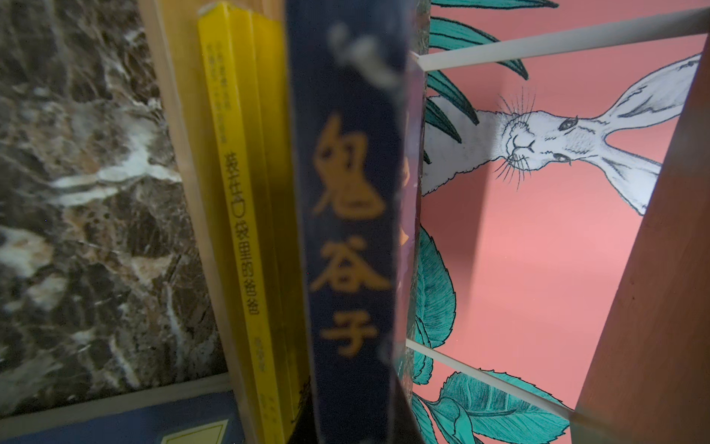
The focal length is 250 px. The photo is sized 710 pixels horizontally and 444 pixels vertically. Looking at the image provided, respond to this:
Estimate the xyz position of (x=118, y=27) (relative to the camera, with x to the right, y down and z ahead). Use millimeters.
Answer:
(-84, -65, 92)

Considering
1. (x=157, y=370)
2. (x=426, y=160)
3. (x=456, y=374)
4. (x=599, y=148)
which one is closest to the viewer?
(x=157, y=370)

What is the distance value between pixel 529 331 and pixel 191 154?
471mm

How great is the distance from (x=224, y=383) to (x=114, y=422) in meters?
0.047

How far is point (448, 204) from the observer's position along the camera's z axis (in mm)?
388

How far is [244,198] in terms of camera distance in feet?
0.283

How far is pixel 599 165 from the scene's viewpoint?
0.948ft

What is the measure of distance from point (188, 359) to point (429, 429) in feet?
2.008

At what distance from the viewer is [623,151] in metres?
0.276

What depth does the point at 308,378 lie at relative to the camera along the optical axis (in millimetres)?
110

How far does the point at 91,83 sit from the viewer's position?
88 mm

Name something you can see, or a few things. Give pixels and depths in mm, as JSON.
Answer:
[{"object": "yellow book", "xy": [245, 215], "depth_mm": 87}]

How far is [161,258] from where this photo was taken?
111mm

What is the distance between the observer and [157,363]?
11.4 cm

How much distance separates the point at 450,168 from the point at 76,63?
369 millimetres

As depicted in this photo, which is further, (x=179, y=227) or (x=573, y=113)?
(x=573, y=113)

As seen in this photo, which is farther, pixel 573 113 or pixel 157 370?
pixel 573 113

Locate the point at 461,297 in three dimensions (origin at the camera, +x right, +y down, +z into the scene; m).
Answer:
(0.179, 0.119, 0.422)
